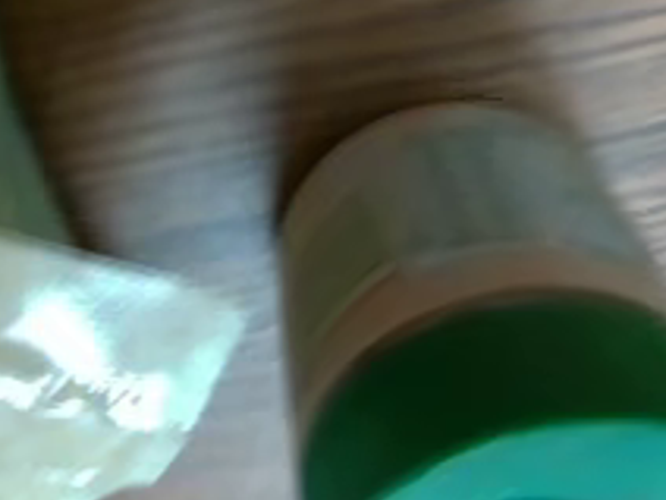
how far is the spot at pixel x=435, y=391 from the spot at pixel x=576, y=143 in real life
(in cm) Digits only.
7.8
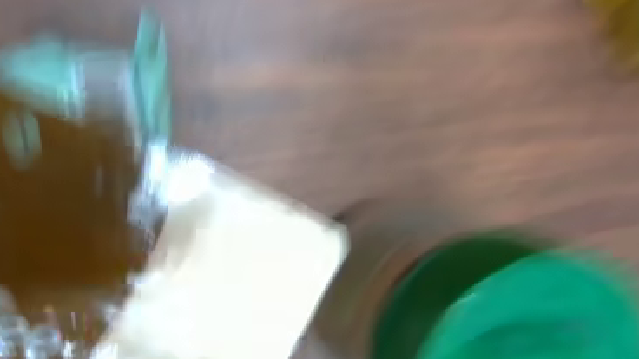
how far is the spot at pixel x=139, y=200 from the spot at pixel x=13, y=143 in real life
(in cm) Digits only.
2.8
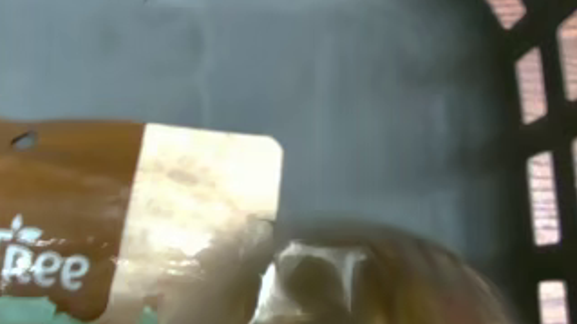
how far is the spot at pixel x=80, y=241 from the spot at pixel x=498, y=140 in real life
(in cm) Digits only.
12.9
